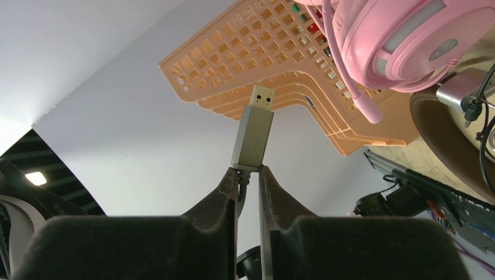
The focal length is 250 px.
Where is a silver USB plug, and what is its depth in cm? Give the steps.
Pixel: (254, 131)
Edge pixels: (243, 171), (264, 87)
Size in the image = sqrt((264 - 243)^2 + (171 - 87)^2) = 87 px
True size: about 4.7 cm
Distance = focal length * true size / size in the image = 250 * 4.7 / 87 = 13.5 cm
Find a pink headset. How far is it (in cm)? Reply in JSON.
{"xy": [403, 35], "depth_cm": 13.7}
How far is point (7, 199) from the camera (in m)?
0.179
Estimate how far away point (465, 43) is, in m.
0.153
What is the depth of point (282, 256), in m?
0.051
